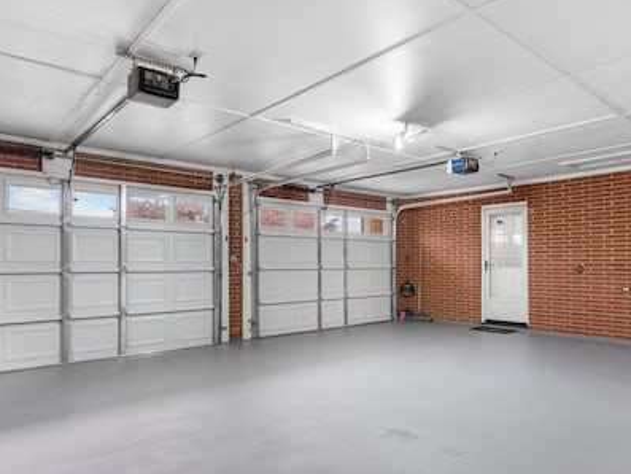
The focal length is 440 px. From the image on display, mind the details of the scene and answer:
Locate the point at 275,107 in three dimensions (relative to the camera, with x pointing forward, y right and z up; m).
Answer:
(4.23, -0.32, 1.18)

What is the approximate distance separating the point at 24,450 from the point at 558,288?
697 cm

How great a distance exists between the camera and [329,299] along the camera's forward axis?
8.23 m

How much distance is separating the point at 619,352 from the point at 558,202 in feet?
8.61

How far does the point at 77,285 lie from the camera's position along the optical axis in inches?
235

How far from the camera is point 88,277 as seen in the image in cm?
604

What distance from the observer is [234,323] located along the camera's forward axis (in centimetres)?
710

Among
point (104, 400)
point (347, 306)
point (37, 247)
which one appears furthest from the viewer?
point (347, 306)

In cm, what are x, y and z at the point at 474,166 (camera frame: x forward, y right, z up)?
(525, 200, 87)

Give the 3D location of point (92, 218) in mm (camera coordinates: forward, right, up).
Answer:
(6129, -2779, 199)

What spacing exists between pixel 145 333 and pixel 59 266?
1.33 meters

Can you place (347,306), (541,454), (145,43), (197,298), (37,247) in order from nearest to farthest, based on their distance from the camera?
(541,454) < (145,43) < (37,247) < (197,298) < (347,306)

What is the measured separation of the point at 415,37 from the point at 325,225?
561cm

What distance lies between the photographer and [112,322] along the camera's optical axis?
613 cm

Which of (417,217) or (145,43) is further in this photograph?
(417,217)

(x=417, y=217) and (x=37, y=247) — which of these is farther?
(x=417, y=217)

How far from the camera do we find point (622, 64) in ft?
9.70

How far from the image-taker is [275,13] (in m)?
2.70

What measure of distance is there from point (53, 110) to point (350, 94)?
9.44 feet

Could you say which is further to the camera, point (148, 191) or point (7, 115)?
point (148, 191)

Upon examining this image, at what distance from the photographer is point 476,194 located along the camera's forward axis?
8.02 meters

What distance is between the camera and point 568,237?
6.60m

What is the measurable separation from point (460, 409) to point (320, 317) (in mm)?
4824
